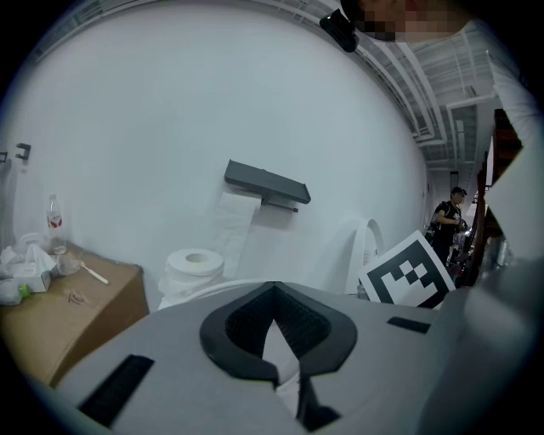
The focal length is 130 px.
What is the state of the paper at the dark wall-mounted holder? Hanging down
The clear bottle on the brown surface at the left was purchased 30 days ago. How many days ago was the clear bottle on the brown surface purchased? The clear bottle was purchased 30 days ago.
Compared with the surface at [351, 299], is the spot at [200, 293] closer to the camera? No.
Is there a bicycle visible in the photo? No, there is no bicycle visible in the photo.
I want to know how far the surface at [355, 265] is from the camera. 48.2 cm from the camera.
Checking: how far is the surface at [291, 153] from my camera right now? Approximately 47.3 cm.
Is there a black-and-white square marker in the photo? Yes, a black-and-white square marker is visible on the right side.
